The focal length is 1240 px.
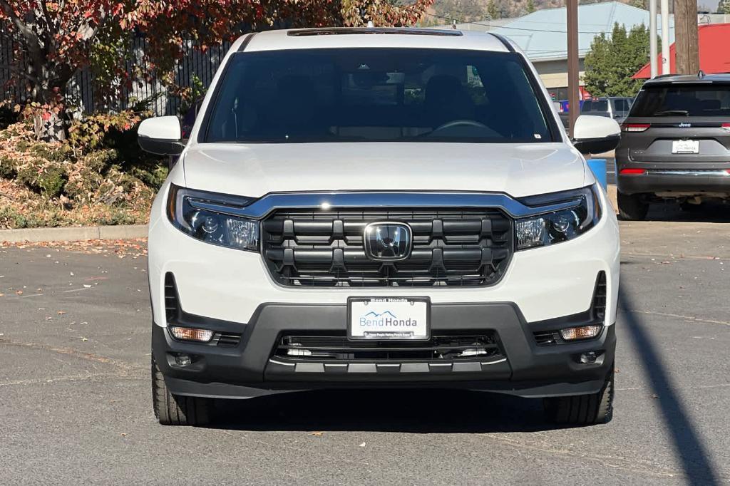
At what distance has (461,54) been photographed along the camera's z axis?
22.1 ft

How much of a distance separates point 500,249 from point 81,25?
472 inches

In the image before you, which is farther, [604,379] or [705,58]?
[705,58]

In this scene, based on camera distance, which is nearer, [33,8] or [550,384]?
[550,384]

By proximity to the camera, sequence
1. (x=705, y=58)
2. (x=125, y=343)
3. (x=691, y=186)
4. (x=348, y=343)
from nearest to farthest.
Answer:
1. (x=348, y=343)
2. (x=125, y=343)
3. (x=691, y=186)
4. (x=705, y=58)

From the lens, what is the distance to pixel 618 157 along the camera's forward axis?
15844mm

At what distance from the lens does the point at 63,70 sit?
55.7 feet

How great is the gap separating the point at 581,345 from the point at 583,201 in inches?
24.7

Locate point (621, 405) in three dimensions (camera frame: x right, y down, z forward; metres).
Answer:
(1.30, 0.82, 6.25)

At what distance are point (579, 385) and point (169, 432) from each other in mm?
1871

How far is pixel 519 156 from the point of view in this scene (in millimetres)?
5625

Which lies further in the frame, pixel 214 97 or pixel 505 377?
pixel 214 97

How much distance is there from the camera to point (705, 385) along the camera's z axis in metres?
6.73

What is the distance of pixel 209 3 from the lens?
16.2 meters

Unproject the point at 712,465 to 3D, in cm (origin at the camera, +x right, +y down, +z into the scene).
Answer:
(144, 92, 512)

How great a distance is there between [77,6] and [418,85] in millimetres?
9586

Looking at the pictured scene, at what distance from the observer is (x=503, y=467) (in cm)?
511

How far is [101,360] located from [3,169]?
9.67m

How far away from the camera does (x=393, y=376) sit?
511cm

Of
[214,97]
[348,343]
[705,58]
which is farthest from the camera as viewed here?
[705,58]

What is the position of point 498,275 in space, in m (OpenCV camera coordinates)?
(0.55, 0.13, 5.12)

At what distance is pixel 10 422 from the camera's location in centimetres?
585

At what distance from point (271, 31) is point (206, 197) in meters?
2.32
